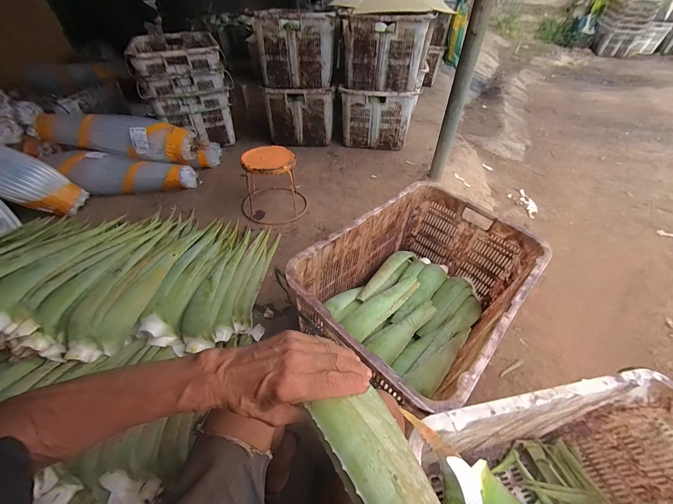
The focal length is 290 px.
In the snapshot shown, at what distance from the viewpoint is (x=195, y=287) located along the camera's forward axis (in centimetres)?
87.4

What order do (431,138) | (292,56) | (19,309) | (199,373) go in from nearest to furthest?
(199,373) < (19,309) < (292,56) < (431,138)

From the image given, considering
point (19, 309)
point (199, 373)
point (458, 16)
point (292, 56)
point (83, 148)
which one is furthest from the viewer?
point (458, 16)

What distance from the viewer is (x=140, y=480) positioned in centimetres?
53.3

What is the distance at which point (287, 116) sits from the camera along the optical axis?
5.049ft

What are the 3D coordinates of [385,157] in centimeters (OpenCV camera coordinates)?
(27.5, -53.4, 164.6)

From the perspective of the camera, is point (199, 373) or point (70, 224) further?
point (70, 224)

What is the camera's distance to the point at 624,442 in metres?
0.674

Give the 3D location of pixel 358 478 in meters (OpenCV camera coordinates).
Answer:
(0.017, 0.178, 0.228)

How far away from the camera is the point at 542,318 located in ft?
3.646

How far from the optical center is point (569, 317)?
1.152 m

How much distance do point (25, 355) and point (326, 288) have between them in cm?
69.7

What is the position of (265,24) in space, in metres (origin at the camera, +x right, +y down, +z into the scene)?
(-0.317, -1.016, 1.300)

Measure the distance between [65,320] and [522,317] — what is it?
1.387 m

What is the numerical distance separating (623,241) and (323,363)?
1.937 metres

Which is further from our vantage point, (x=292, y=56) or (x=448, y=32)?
(x=448, y=32)

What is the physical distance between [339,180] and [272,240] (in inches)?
20.86

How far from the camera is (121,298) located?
0.741 m

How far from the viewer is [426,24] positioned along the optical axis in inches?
50.79

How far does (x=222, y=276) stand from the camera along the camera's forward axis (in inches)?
36.14

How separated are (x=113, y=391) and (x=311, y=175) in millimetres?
1321

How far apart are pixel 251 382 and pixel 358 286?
2.513ft

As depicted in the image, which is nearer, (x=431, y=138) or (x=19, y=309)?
(x=19, y=309)
